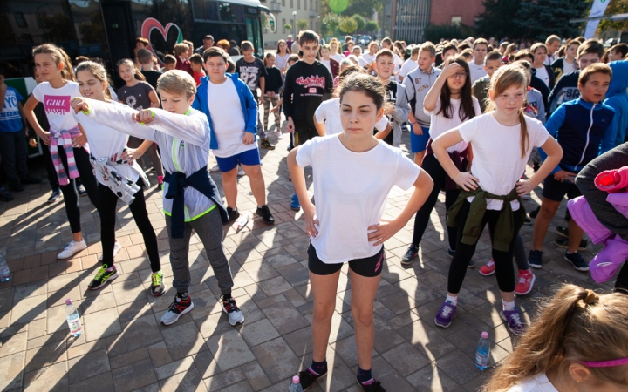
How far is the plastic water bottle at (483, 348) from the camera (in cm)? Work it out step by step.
Endpoints: (485, 331), (480, 370)
Actual span ≈ 27.0 cm
Span in pixels = √((485 - 480)² + (370 - 331)²) = 39 px
Focal length ≈ 400 px
Depth = focal length · actual span / span in pixels = 400 · 27.0 / 39 = 276.9 cm
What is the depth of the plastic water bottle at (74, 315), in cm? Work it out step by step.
Endpoints: (69, 298), (77, 337)
Actual span ≈ 30.6 cm
Span in pixels = √((77 - 69)² + (337 - 298)²) = 40 px
Depth = focal length · actual span / span in pixels = 400 · 30.6 / 40 = 306.0 cm
